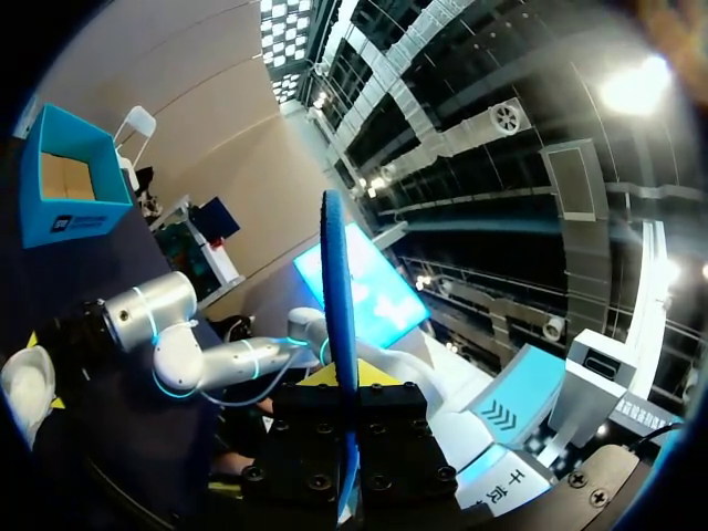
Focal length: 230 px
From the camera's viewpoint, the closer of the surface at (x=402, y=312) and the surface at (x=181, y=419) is the surface at (x=181, y=419).
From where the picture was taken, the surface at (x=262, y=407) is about 3.4 feet away.
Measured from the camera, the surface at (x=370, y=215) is 29.8 feet away.
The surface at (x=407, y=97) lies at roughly 14.9 feet from the camera.
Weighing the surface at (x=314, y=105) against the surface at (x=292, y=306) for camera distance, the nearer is the surface at (x=292, y=306).
